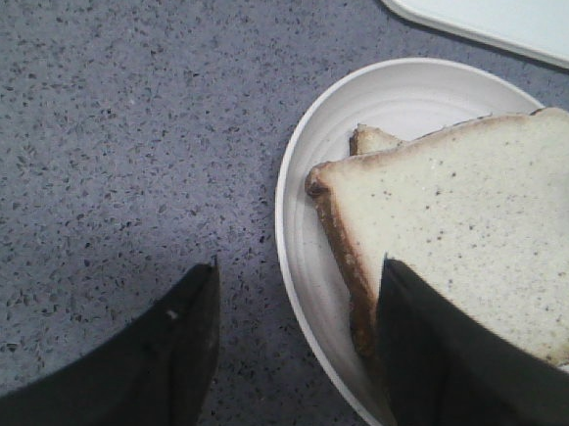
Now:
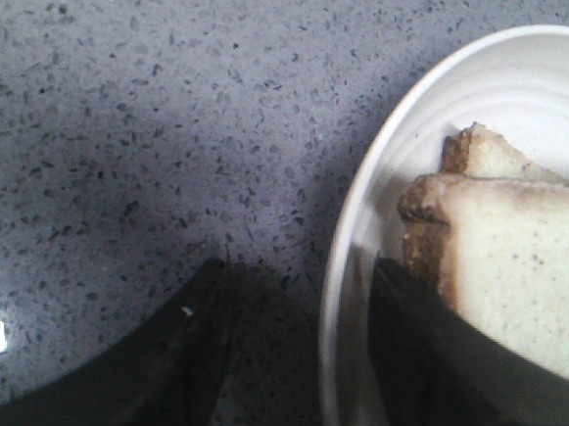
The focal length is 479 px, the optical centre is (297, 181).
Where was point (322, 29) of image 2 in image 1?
[258, 93]
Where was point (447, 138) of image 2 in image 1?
[350, 139]
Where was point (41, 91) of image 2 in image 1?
[105, 154]
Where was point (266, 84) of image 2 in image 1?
[230, 129]
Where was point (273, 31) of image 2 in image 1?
[228, 100]
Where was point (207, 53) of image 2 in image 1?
[191, 118]
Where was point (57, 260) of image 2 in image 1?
[127, 240]
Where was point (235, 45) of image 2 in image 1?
[207, 112]
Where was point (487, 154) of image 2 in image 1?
[372, 141]
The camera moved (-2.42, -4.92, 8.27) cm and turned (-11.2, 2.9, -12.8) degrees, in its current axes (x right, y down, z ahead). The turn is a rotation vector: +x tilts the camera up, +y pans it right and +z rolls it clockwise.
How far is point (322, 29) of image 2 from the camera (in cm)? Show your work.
In image 1: (258, 93)
Lens distortion: small
With the camera's turn undone = (258, 93) rotated by (11.2, -2.9, 12.8) degrees = (263, -19)
Parallax in x = 263 − 322 = -59 px
Pixels from centre = 263 − 297 = -34 px
Depth = (focal length × move right − pixels from centre × move ahead) ÷ parallax = (479 × (-2.42) − (-34) × 8.27) ÷ (-59) = (-1159.18 − (-281.18)) ÷ (-59) = -878 ÷ (-59) = 14.9 cm
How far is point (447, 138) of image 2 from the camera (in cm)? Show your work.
In image 1: (350, 139)
Lens distortion: small
With the camera's turn undone = (350, 139) rotated by (11.2, -2.9, 12.8) degrees = (346, 54)
Parallax in x = 346 − 447 = -101 px
Pixels from centre = 346 − 297 = 49 px
Depth = (focal length × move right − pixels from centre × move ahead) ÷ parallax = (479 × (-2.42) − 49 × 8.27) ÷ (-101) = (-1159.18 − 405.23) ÷ (-101) = -1564.41 ÷ (-101) = 15.5 cm
